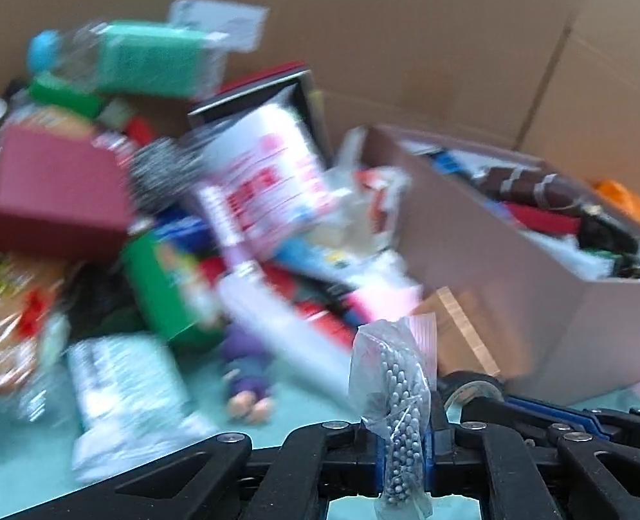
Any idea how far the spot at pixel column 67, row 89 is from the spot at pixel column 65, row 114 in m? Number only. 0.022
From the camera's point of view, is the spot at pixel column 125, row 347 more than 0.3 metres away? No.
What's the distance to the spot at pixel column 178, row 208 from the camera position in m? Number only. 0.345
Estimate the distance from the camera to the spot at pixel column 192, row 159. (in m) Number only. 0.352
So how far away from us is the spot at pixel column 210, row 68 in this picture in m? Number only. 0.343
i need the depth for the spot at pixel column 137, row 206
(in m) Number only. 0.294
please estimate depth for the spot at pixel column 67, row 89
(in m) Number only. 0.313
